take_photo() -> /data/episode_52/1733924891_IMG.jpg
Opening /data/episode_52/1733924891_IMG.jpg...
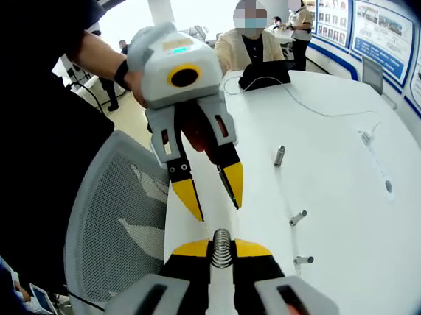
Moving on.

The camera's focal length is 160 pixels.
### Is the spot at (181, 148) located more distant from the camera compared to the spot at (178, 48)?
Yes.

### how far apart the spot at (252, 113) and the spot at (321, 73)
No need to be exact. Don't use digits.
Three hundred four centimetres.

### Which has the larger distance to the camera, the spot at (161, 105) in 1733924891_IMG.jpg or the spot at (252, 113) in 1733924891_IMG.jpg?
The spot at (252, 113) in 1733924891_IMG.jpg.

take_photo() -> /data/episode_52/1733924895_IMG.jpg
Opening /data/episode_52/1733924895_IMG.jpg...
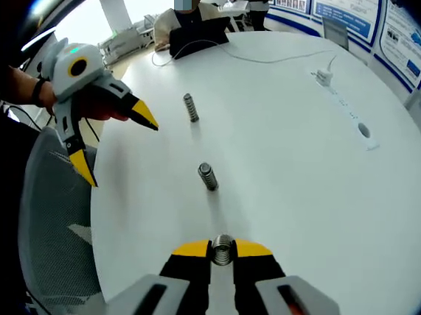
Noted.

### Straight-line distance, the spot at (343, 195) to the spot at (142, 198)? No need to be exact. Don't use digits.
Thirty-one centimetres.

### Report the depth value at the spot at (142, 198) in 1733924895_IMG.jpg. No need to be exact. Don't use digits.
Twenty-two centimetres.

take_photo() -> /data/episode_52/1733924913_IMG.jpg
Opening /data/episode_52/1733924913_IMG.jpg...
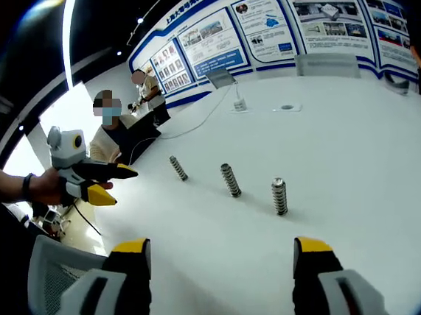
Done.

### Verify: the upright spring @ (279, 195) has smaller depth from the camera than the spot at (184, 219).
Yes.

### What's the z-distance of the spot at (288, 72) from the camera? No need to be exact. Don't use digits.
One hundred sixty-six centimetres.

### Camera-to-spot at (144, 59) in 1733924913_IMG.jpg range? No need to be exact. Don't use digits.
Three hundred seventeen centimetres.

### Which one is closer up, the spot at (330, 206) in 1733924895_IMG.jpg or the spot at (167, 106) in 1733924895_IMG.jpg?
The spot at (330, 206) in 1733924895_IMG.jpg.

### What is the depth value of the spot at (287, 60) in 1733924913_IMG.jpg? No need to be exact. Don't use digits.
One hundred fifty-five centimetres.

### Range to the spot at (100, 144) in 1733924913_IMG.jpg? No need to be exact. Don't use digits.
Seventy-four centimetres.

